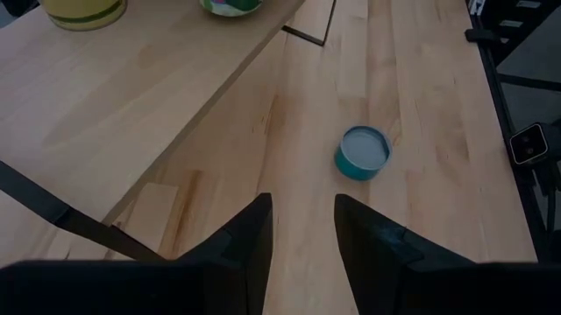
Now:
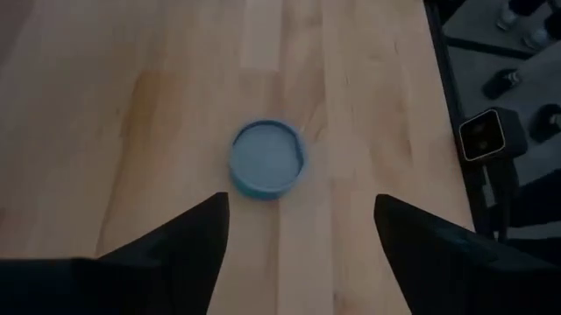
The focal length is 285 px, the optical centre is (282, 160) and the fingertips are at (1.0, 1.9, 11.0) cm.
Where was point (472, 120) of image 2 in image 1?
[520, 133]
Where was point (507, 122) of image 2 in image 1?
[549, 132]
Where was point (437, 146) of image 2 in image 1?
[493, 156]
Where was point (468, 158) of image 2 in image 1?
[518, 162]
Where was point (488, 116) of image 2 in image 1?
[533, 129]
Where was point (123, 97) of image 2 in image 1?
[265, 110]
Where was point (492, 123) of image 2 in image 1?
[536, 134]
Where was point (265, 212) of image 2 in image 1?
[359, 189]
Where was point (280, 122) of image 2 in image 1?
[372, 127]
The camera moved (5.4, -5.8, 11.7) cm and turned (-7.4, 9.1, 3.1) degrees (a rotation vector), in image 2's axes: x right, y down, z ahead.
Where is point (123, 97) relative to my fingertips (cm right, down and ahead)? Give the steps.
Same point in image 1: (265, 110)
Lens distortion: small
Without the rotation = (265, 110) rotated by (7.4, -9.1, -3.1) degrees = (213, 72)
Shift in x = 213 - 123 = 90 px
Pixels from centre = 213 - 282 = -69 px
Depth = (focal length * move right - pixels from centre * move ahead) / shift = (285 * 5.4 - (-69) * 11.7) / 90 = (1539 - (-807.3)) / 90 = 2346.3 / 90 = 26.1 cm
Right of the camera ~ -14.8 cm
Down from the camera ~ -5.8 cm
From the fingertips = (right, down, depth) - fingertips = (-14.8, -5.8, 26.1) - (1.0, 1.9, 11.0) = (-15.8, -7.7, 15.1) cm
Between the fingers? no
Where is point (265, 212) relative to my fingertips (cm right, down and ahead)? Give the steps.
Same point in image 1: (359, 189)
Lens distortion: small
Without the rotation = (359, 189) rotated by (7.4, -9.1, -3.1) degrees = (312, 149)
Shift in y = 149 - 212 = -63 px
Pixels from centre = 149 - 160 = -11 px
Depth = (focal length * move down - pixels from centre * move ahead) / shift = (285 * (-5.8) - (-11) * 11.7) / (-63) = (-1653 - (-128.7)) / (-63) = -1524.3 / (-63) = 24.2 cm
Right of the camera = (x - centre x) * depth / focal length = (265 - 282) * 24.2 / 285 = -1.4 cm
Down from the camera = (y - centre y) * depth / focal length = (212 - 160) * 24.2 / 285 = 4.4 cm
From the fingertips = (right, down, depth) - fingertips = (-1.4, 4.4, 24.2) - (1.0, 1.9, 11.0) = (-2.4, 2.5, 13.2) cm
Between the fingers? no
